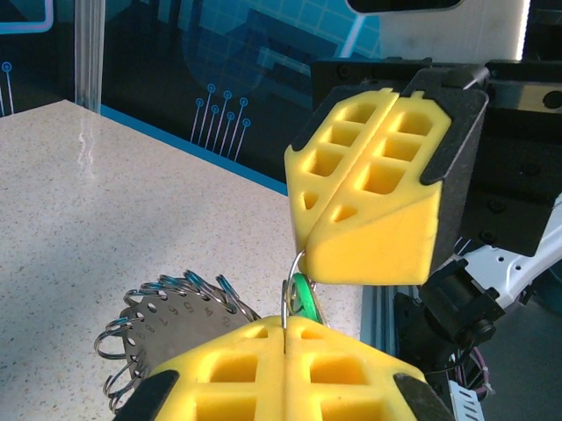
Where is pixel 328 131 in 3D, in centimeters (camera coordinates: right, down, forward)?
(1.6, -2.6, 11.3)

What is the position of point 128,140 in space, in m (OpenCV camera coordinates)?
(-0.305, -0.139, 0.682)

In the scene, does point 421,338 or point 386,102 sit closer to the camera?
point 386,102

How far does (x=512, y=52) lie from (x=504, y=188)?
4.9cm

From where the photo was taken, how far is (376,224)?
87mm

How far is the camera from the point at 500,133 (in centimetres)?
12.2

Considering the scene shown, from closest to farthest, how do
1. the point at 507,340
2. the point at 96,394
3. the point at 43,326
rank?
the point at 96,394, the point at 43,326, the point at 507,340

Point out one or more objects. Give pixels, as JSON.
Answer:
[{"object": "keyring", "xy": [176, 326]}]

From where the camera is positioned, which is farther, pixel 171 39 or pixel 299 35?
pixel 171 39

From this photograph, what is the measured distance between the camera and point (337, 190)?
0.096 metres

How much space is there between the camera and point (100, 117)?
72.0 centimetres

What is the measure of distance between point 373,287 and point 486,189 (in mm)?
465

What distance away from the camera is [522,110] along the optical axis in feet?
0.376

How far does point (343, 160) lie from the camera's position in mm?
102

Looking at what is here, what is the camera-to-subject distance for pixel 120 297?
404mm

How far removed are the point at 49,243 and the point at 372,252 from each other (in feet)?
1.527

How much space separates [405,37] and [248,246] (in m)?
0.442

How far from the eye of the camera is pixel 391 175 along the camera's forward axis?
0.314 ft
